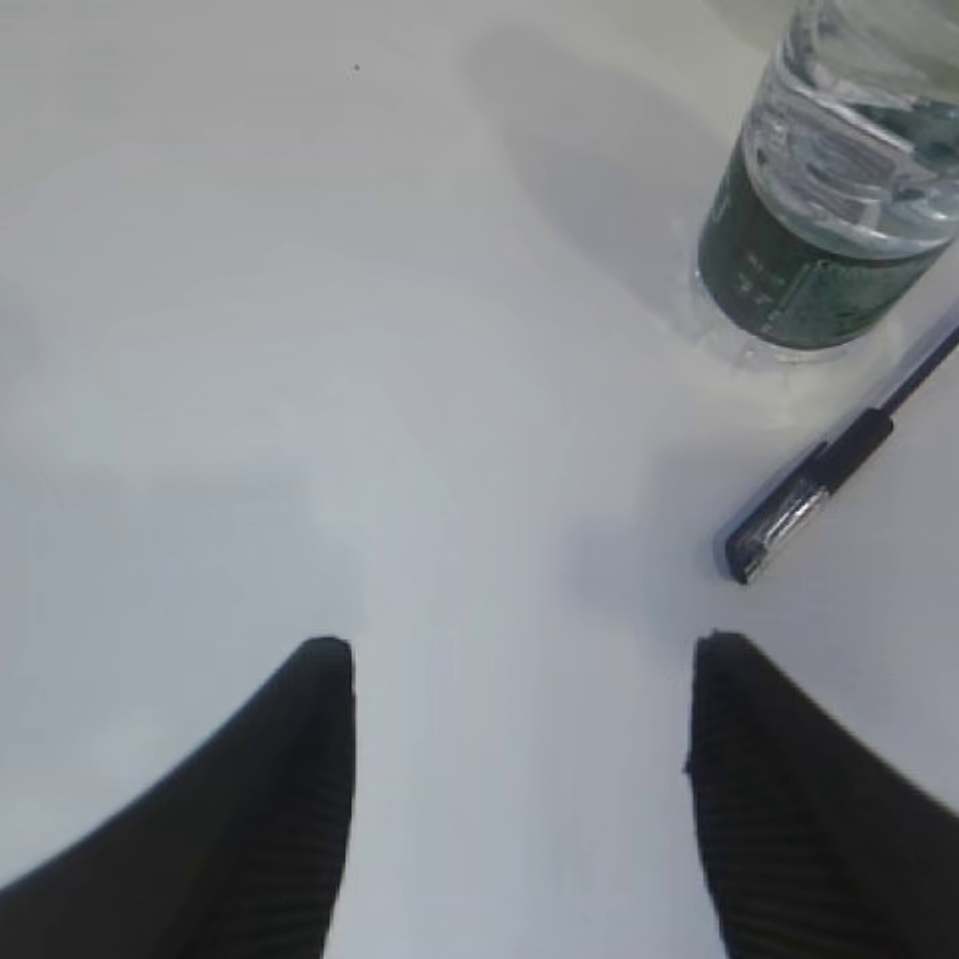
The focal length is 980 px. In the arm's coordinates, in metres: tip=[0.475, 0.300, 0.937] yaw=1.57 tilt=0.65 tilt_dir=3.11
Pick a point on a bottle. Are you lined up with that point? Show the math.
Bottle: pixel (900, 108)
Where the gripper would land, going straight down: (499, 719)
Offset right in the picture ≈ 0.080 m
Offset up in the picture ≈ 0.121 m
Picture right, in the arm's axes = (cos(yaw), sin(yaw)) = (cos(1.57), sin(1.57)) = (0.001, 1.000)
Picture up, in the arm's axes = (-sin(yaw), cos(yaw)) = (-1.000, 0.001)
Move = offset right × picture right + offset up × picture up = 0.080 × (0.001, 1.000) + 0.121 × (-1.000, 0.001) = (-0.121, 0.080) m
Goal = tip + move = (0.475, 0.300) + (-0.121, 0.080) = (0.354, 0.380) m
Length of the move = √((-0.121)² + 0.080²) = 0.145 m
Lined up (within 0.02 m)? 0.145 ≥ 0.02, so no
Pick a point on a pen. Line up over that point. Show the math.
Pen: pixel (834, 460)
Where the gripper would land, going straight down: (499, 719)
Offset right in the picture ≈ 0.100 m
Offset up in the picture ≈ 0.075 m
Picture right, in the arm's axes = (cos(yaw), sin(yaw)) = (cos(1.57), sin(1.57)) = (0.001, 1.000)
Picture up, in the arm's axes = (-sin(yaw), cos(yaw)) = (-1.000, 0.001)
Move = offset right × picture right + offset up × picture up = 0.100 × (0.001, 1.000) + 0.075 × (-1.000, 0.001) = (-0.075, 0.100) m
Goal = tip + move = (0.475, 0.300) + (-0.075, 0.100) = (0.400, 0.400) m
Length of the move = √((-0.075)² + 0.100²) = 0.125 m
Already lined up (within 0.02 m)? 0.125 ≥ 0.02, so no
